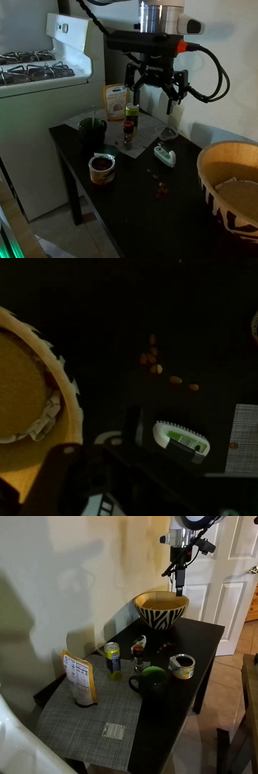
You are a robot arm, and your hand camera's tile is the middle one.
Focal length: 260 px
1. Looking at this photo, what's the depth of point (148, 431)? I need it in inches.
Depth: 19.1 in.
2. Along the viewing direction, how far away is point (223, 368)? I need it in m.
0.427 m, roughly.
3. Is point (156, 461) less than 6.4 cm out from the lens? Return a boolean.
false
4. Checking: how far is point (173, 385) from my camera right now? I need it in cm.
Close to 45.1 cm.
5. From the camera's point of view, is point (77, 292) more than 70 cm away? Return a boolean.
false
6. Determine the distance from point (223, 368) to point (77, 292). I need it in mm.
~266 mm
